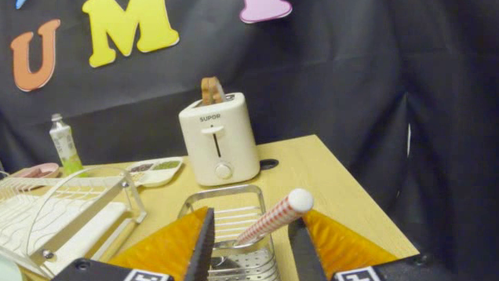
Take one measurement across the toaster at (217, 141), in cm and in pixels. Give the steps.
Physical span ≈ 12.1 cm
Opposite edges: (187, 148), (253, 133)
Span in pixels = √((253 - 187)² + (148 - 133)²) = 68 px
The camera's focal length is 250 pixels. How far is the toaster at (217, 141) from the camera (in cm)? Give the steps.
Depth = focal length × physical span / span in pixels = 250 × 12.1 / 68 = 44.5 cm
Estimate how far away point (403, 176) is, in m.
0.802
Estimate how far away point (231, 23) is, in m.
0.725
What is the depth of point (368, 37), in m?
0.724
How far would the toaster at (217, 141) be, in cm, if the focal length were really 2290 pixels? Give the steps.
Depth = focal length × physical span / span in pixels = 2290 × 12.1 / 68 = 407.5 cm
